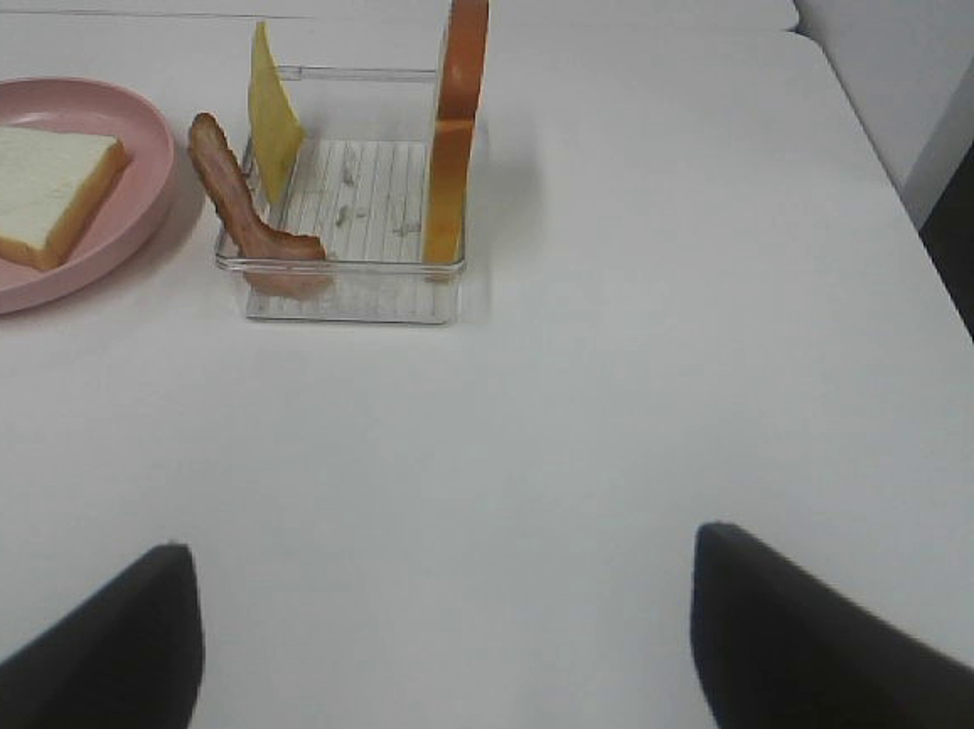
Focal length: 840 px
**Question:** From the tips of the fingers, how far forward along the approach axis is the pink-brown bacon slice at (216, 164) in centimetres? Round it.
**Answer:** 35

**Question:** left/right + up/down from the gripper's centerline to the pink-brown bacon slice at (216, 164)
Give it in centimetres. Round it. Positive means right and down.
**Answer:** (-11, -2)

